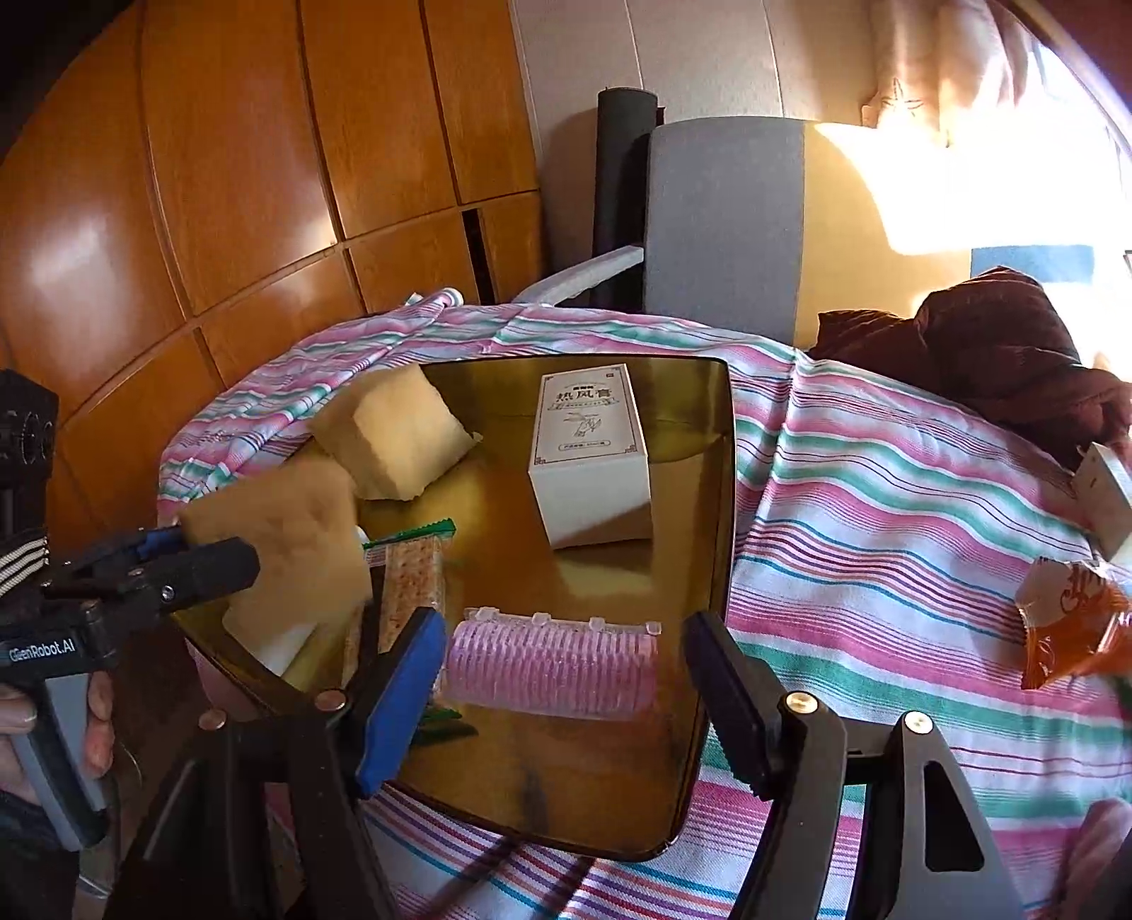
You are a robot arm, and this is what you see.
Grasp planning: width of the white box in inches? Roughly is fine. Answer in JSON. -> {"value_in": 2}
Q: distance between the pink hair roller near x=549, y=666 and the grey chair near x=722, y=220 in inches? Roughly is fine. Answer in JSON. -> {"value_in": 37}
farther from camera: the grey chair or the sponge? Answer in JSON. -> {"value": "grey chair"}
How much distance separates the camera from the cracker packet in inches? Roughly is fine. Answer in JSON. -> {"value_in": 7}
